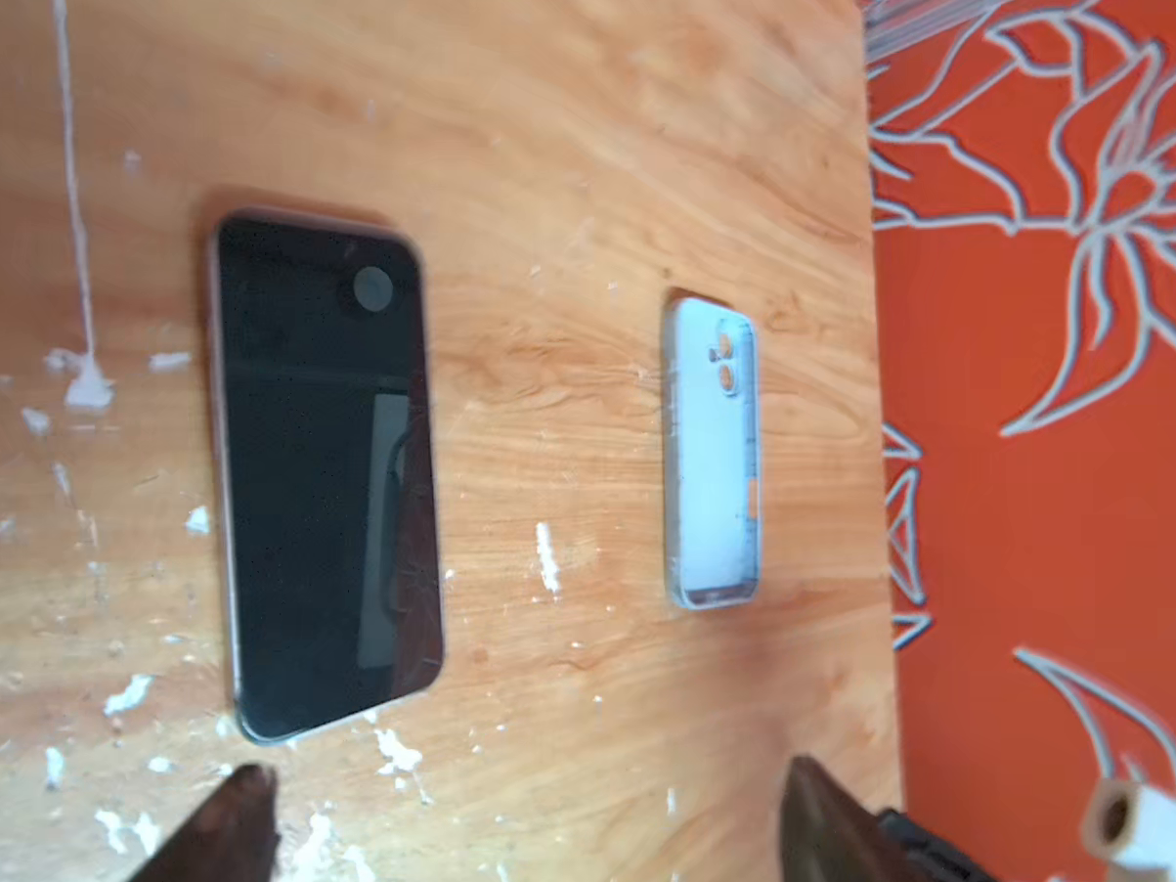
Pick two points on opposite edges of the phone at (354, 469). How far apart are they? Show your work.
Real span: about 6.9 cm
Edge pixels: (221, 478), (431, 465)
Apparent span = sqrt((431 - 221)^2 + (478 - 465)^2) = 210 px
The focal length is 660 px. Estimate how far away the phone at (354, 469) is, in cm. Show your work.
Distance from the camera = focal length * real span / apparent span = 660 * 6.9 / 210 = 21.7 cm
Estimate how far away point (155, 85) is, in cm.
18.9
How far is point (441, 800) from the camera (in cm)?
23.5
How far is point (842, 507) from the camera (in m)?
0.471
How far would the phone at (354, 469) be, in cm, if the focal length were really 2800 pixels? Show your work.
Distance from the camera = focal length * real span / apparent span = 2800 * 6.9 / 210 = 92.0 cm
